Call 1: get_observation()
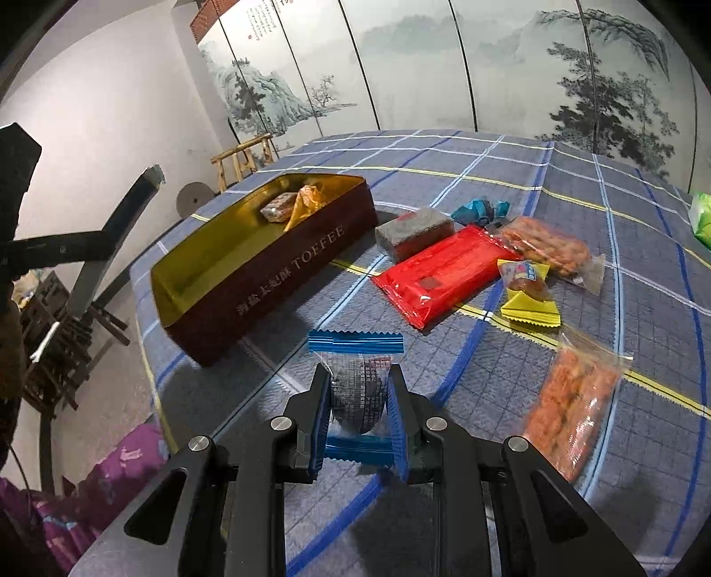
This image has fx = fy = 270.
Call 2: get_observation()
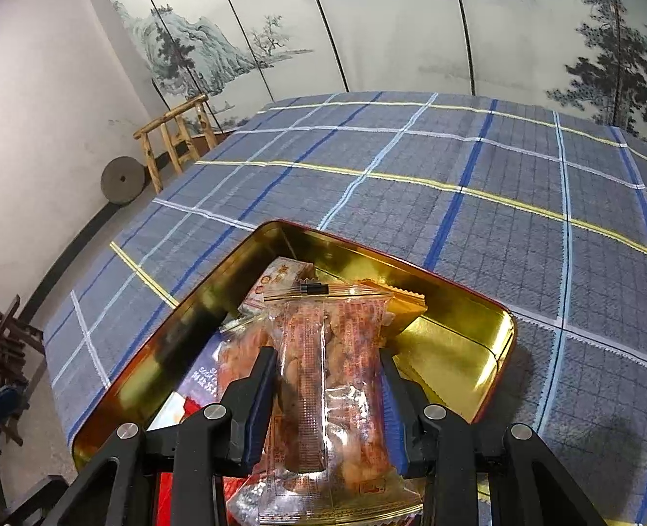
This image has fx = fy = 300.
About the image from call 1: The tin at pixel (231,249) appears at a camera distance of 13.5 inches.
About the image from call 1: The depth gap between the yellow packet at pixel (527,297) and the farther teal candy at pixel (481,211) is 2.7 inches.
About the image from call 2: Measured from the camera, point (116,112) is 85.3 inches away.
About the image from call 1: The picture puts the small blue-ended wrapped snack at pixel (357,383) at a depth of 4.2 inches.
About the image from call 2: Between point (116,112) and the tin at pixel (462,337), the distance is 130.8 inches.
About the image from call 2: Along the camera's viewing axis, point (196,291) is 7.3 inches out.
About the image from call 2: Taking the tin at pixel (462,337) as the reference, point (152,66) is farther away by 51.6 inches.
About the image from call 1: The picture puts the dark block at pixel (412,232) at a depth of 8.4 inches.
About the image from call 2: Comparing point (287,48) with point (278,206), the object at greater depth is point (287,48).
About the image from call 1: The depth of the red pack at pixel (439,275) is 7.5 inches.
